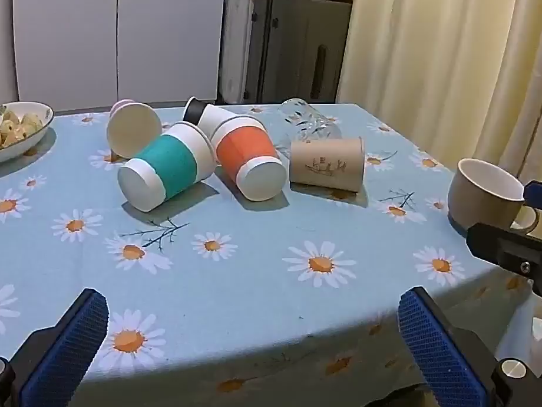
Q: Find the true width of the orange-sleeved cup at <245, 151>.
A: Around 6.0 cm across.
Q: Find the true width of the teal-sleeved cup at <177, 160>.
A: Around 6.1 cm across.
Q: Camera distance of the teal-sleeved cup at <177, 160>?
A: 36.9 cm.
